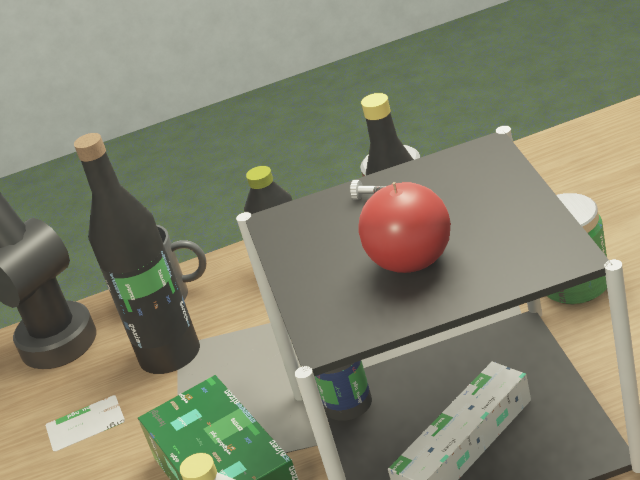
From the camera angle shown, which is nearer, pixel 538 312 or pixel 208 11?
pixel 538 312

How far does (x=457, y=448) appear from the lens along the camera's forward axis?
1256mm

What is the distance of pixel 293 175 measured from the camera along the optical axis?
11.590ft

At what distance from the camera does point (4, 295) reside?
60.72 inches

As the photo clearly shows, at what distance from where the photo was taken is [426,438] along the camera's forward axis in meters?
1.274

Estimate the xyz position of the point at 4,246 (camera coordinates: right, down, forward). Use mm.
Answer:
(-368, 8, 1522)

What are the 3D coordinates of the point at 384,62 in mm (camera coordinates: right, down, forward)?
(195, -538, 3950)

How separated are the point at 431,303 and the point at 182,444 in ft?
1.139

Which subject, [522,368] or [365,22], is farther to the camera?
[365,22]

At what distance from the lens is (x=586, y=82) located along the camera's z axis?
3.576 metres

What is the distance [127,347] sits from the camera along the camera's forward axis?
1.590m

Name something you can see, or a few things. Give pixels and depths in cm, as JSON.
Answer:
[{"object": "bottle", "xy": [136, 267], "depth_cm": 144.4}]

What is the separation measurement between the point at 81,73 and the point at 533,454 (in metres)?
2.793

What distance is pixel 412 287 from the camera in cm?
114.6

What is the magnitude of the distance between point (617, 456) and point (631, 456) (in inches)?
0.86

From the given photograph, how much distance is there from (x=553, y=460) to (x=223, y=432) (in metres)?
0.331

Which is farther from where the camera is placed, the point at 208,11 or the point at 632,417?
the point at 208,11

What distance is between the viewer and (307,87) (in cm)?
393.3
